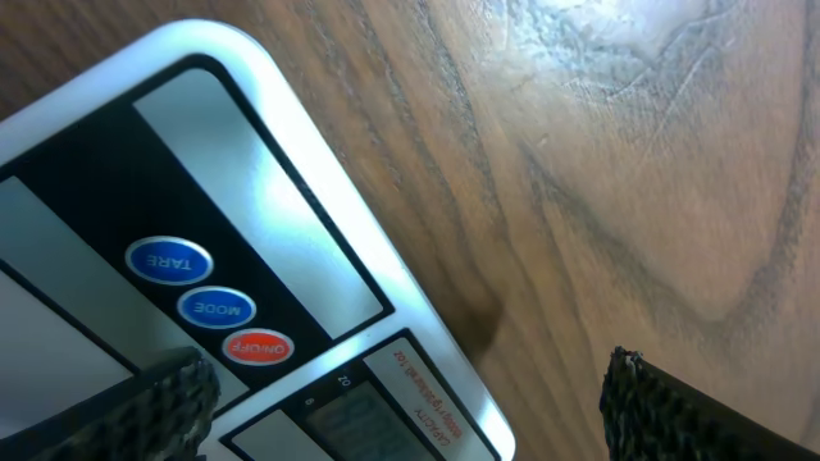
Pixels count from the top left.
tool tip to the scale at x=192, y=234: 6 centimeters.
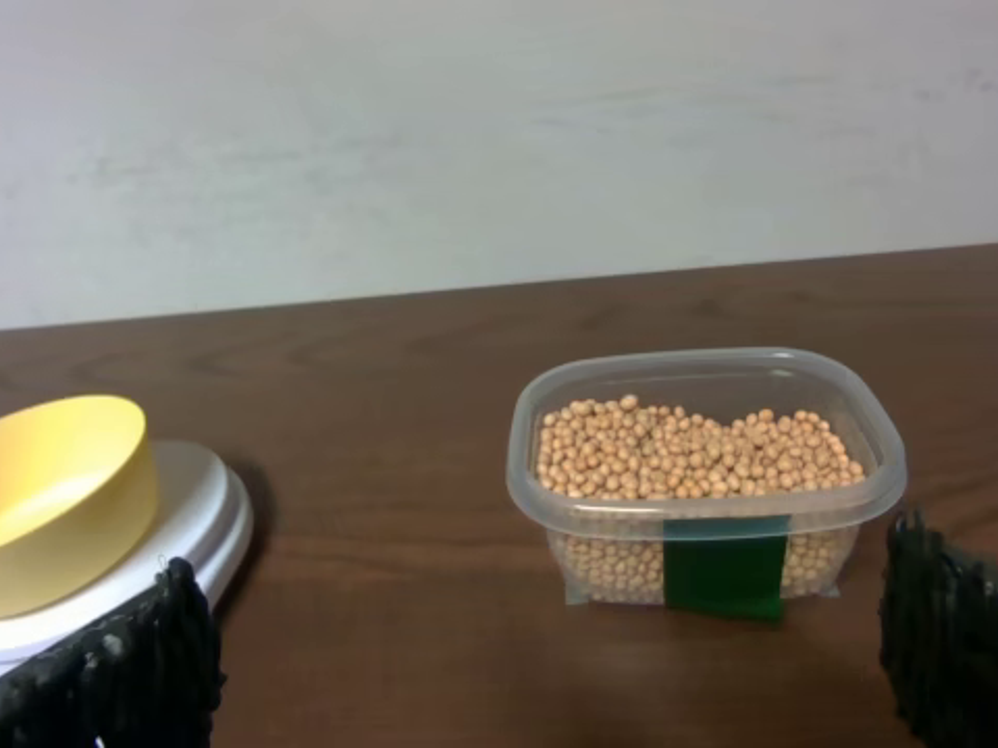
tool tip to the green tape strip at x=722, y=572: 20 centimeters.
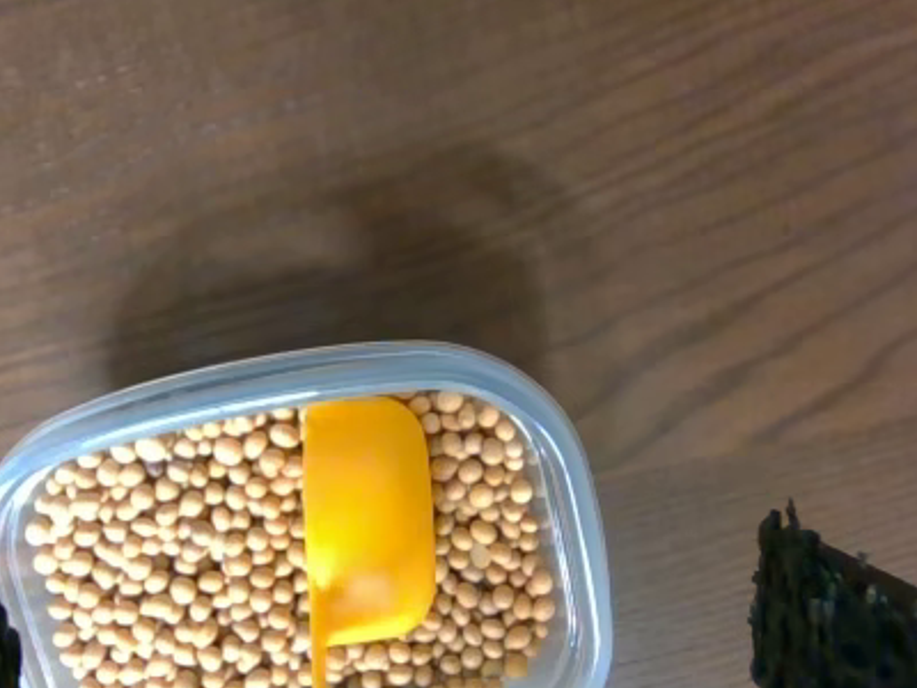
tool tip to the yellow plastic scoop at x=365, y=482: 9 centimeters.
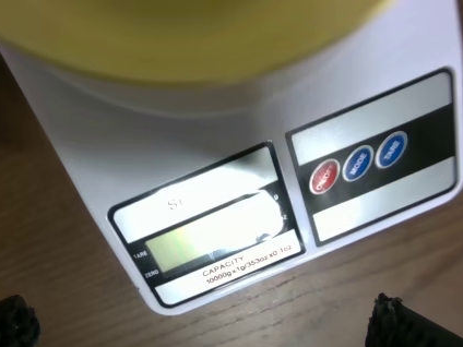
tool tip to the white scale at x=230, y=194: 6 centimeters.
